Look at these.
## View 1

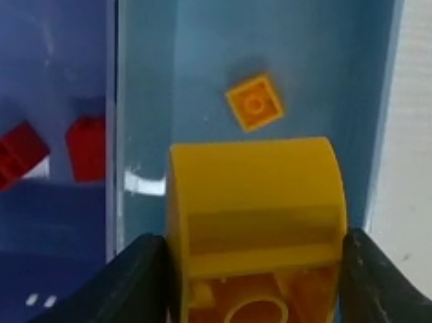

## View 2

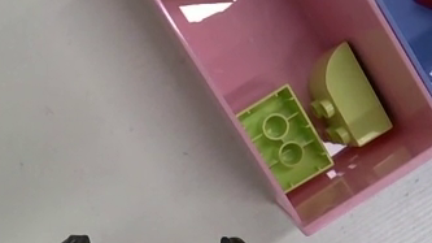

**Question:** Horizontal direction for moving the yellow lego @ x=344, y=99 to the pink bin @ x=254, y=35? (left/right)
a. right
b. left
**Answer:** b

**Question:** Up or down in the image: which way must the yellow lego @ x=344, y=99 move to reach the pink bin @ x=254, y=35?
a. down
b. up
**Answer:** b

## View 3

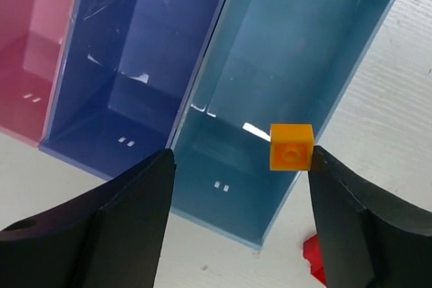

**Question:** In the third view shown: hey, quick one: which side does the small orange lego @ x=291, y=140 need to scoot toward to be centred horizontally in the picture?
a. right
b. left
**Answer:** b

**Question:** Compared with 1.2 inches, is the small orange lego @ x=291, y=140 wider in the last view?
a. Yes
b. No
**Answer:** b

